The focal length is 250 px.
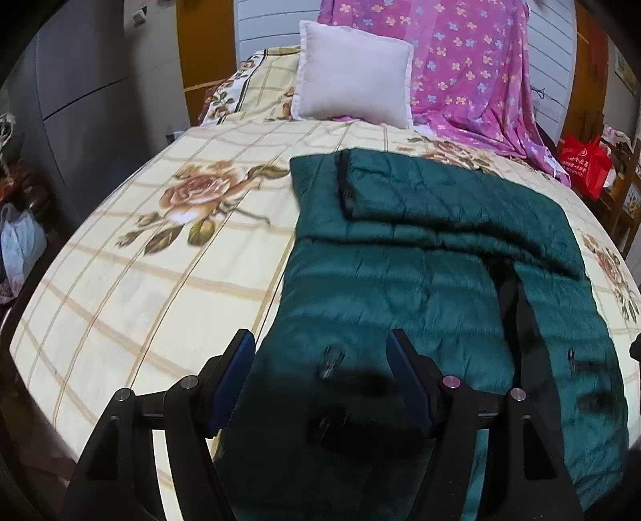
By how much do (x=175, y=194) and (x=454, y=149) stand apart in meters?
0.682

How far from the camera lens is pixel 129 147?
1.003 meters

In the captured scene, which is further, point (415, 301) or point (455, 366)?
point (415, 301)

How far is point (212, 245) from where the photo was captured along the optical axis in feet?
0.920

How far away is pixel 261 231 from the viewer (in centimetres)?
29.4

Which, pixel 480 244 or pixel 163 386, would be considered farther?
pixel 480 244

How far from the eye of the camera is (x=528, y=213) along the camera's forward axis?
0.778 ft

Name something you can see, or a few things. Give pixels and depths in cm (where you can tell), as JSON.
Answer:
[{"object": "dark green quilted jacket", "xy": [421, 277], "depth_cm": 21.3}, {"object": "white pillow", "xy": [353, 76], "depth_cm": 59.2}, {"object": "pink floral cloth", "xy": [473, 68]}]

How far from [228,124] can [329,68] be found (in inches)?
14.20

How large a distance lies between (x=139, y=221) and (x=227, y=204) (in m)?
0.163

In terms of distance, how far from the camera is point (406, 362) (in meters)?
0.089

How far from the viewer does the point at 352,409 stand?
0.445 feet

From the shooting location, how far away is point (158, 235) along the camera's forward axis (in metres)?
0.297

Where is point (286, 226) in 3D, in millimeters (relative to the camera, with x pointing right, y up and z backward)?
(-43, 53, -301)

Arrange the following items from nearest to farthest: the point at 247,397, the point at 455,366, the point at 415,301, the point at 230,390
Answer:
the point at 230,390, the point at 247,397, the point at 455,366, the point at 415,301

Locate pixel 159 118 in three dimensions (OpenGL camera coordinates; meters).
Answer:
(-1.003, 0.937, -1.068)

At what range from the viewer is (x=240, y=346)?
99 mm

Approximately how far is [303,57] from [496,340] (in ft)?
2.870
